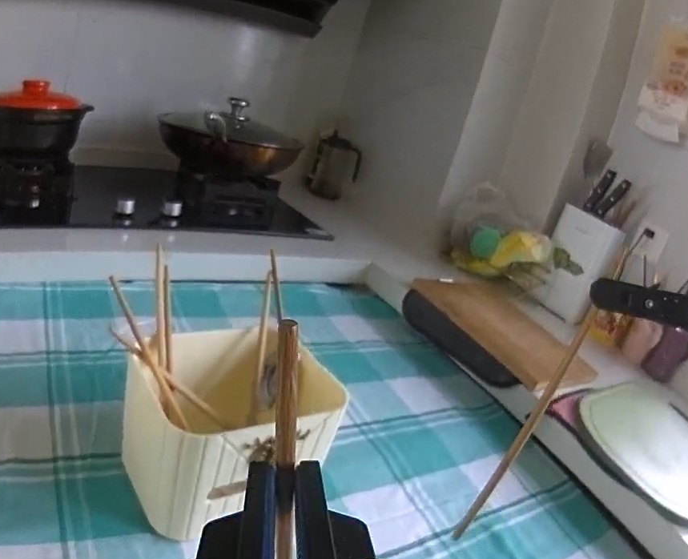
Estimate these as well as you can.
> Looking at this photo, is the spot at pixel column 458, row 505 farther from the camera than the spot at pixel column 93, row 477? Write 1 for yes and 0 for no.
1
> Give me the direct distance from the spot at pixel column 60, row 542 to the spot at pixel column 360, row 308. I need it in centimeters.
65.5 centimetres
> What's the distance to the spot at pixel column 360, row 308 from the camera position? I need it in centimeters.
88.6 centimetres from the camera.
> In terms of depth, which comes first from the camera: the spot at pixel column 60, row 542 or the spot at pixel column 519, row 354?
It's the spot at pixel column 60, row 542.
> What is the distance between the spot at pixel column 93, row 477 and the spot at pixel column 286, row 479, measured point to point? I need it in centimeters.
It comes to 35.5 centimetres.
